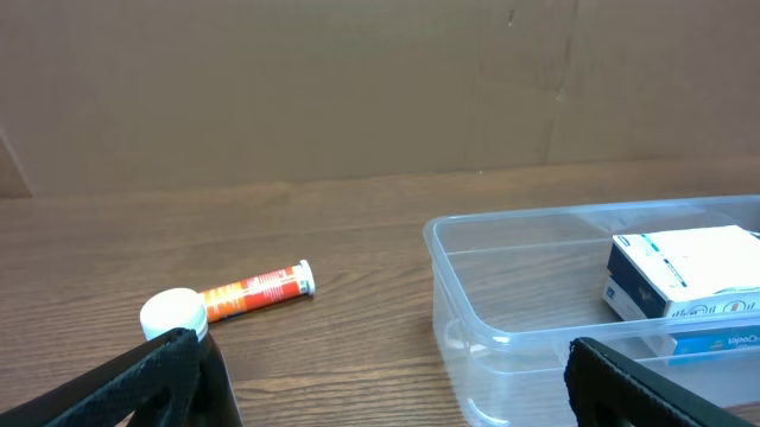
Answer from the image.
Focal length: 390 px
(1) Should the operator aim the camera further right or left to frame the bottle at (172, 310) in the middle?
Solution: left
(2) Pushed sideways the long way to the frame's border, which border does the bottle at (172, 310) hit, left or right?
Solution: right
